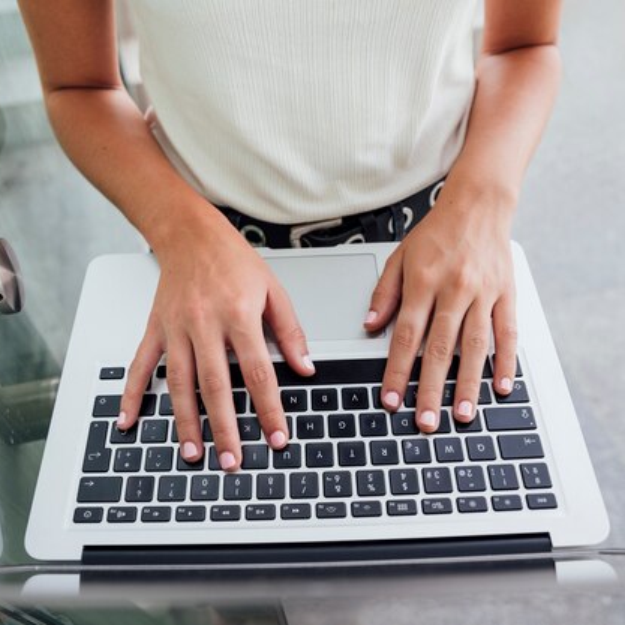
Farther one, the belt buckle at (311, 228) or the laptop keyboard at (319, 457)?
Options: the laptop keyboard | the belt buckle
the belt buckle
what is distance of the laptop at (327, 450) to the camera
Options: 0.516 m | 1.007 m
0.516 m
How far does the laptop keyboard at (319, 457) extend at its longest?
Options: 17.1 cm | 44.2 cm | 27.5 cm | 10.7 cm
27.5 cm
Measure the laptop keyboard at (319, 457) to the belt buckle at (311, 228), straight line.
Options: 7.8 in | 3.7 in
7.8 in
